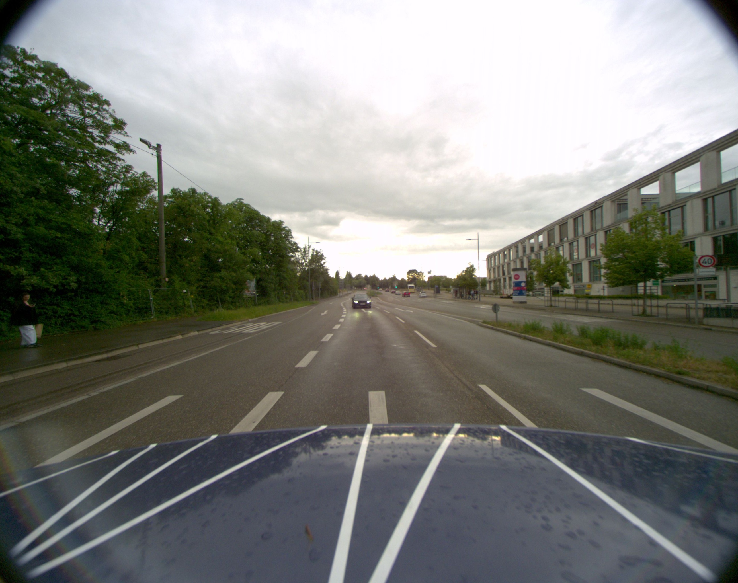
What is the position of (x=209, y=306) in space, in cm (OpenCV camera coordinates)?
(-1327, 97, 2144)

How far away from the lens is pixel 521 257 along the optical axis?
219 feet

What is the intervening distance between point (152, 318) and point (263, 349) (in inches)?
466

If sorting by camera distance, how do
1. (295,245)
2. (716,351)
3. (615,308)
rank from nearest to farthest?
(716,351)
(615,308)
(295,245)

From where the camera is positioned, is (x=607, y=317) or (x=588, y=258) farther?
(x=588, y=258)

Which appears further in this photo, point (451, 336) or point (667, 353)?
point (451, 336)

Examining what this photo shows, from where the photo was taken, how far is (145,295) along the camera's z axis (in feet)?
49.1

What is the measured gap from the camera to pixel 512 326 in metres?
10.7

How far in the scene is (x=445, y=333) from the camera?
399 inches

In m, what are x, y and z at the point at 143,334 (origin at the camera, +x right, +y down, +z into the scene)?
(-9.85, 1.71, 11.23)

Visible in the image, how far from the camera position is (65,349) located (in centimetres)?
841

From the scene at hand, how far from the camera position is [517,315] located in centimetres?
1789

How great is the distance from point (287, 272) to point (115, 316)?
25353mm

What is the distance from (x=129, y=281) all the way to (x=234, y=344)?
30.8ft

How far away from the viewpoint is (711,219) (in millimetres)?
24897

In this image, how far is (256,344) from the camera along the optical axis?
931 centimetres

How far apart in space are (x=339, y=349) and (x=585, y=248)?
50968 millimetres

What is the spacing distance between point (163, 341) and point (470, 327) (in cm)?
1241

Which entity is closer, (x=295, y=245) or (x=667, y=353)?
(x=667, y=353)

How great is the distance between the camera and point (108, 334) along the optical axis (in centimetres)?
1115

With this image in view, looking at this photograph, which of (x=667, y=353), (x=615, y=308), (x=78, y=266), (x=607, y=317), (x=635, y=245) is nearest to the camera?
(x=667, y=353)

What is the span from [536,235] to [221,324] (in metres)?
65.1

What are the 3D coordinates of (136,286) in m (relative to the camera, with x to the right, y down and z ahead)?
(-13.36, -0.45, 14.81)
